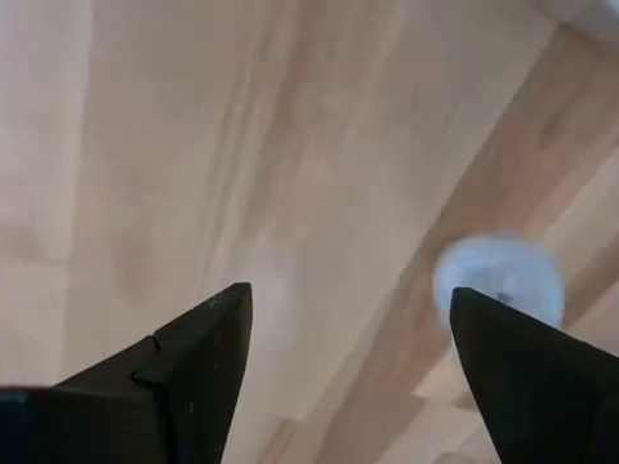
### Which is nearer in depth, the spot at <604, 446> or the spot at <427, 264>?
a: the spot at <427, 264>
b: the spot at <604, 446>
b: the spot at <604, 446>

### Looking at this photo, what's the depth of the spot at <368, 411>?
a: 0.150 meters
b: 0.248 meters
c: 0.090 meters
b: 0.248 meters

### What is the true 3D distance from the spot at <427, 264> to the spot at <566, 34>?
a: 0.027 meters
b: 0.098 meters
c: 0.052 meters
b: 0.098 meters

